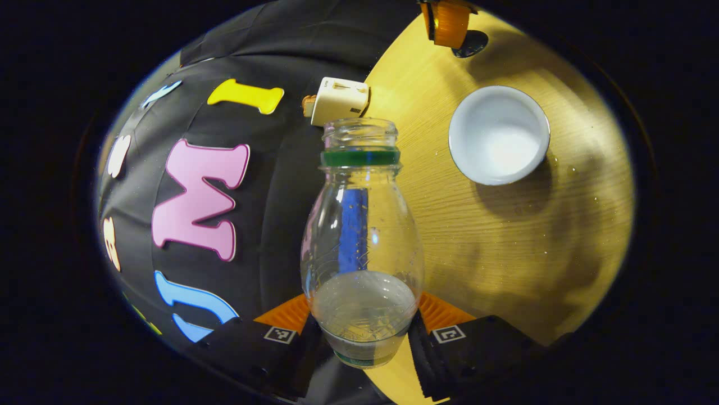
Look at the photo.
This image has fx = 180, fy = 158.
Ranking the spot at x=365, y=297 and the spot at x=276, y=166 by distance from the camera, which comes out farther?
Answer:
The spot at x=276, y=166.
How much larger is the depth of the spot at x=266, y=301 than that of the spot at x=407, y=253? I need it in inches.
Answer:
11.2 in.
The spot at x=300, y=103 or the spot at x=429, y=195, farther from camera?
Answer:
The spot at x=300, y=103.
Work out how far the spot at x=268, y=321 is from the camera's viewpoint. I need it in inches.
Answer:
2.8 in.
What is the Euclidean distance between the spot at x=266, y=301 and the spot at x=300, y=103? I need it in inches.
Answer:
26.4 in.
